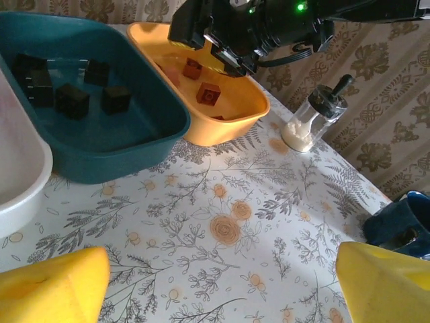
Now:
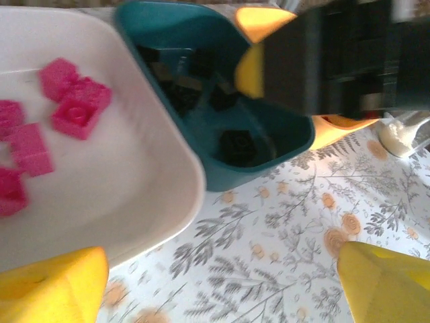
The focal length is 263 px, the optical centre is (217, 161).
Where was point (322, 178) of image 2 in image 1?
[216, 171]
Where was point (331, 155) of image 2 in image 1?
[229, 151]
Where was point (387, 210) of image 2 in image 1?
[281, 197]
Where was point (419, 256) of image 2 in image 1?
[309, 236]
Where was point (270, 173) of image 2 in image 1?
[159, 168]
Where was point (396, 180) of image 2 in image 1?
[294, 171]
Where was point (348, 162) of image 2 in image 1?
[246, 157]
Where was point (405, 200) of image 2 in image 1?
[301, 188]
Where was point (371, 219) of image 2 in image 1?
[264, 206]
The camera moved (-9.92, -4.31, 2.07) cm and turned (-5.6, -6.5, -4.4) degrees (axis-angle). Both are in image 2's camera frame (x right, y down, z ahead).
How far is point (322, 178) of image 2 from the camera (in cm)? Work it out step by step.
Match in image 1: (216, 171)
Lens distortion: small
Without the rotation = (216, 171) rotated by (5.6, 6.5, 4.4) degrees = (246, 146)
Parallax in x = 246 - 322 = -76 px
Pixels from centre = 246 - 217 = 29 px
Depth = (focal length · move right - pixels from centre · move ahead) / parallax = (263 · (-9.92) - 29 · 2.07) / (-76) = (-2608.96 - 60.03) / (-76) = -2668.99 / (-76) = 35.1 cm
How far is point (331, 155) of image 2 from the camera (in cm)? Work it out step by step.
Match in image 1: (229, 151)
Lens distortion: small
Without the rotation = (229, 151) rotated by (5.6, 6.5, 4.4) degrees = (261, 127)
Parallax in x = 261 - 331 = -70 px
Pixels from centre = 261 - 217 = 44 px
Depth = (focal length · move right - pixels from centre · move ahead) / parallax = (263 · (-9.92) - 44 · 2.07) / (-70) = (-2608.96 - 91.08) / (-70) = -2700.04 / (-70) = 38.6 cm
